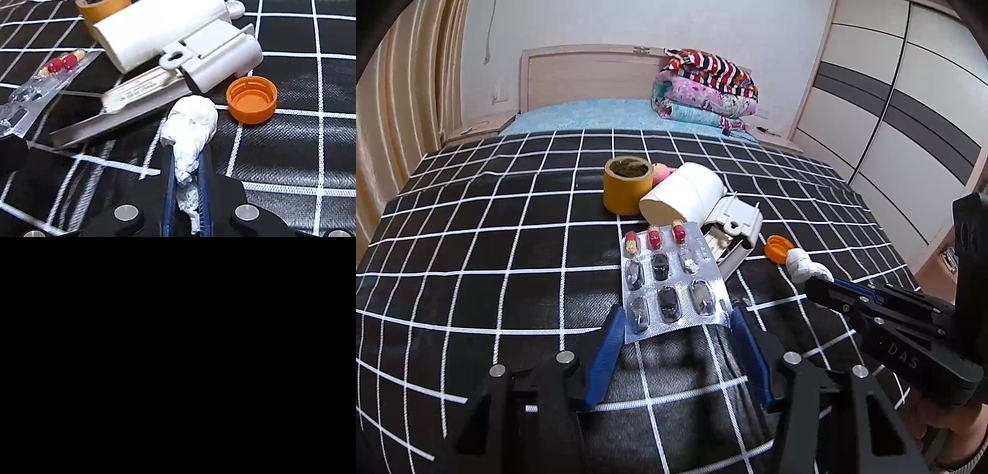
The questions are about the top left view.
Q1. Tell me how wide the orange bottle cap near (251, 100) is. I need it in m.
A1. roughly 0.030m

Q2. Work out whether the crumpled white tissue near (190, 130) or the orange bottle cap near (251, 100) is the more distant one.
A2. the orange bottle cap

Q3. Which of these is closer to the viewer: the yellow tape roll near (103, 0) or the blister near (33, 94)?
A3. the blister

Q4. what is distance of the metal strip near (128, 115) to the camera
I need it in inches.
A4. roughly 7.2in

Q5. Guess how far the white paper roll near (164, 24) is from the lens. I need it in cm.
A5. roughly 21.7cm

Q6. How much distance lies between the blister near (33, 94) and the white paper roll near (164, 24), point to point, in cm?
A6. roughly 10.6cm

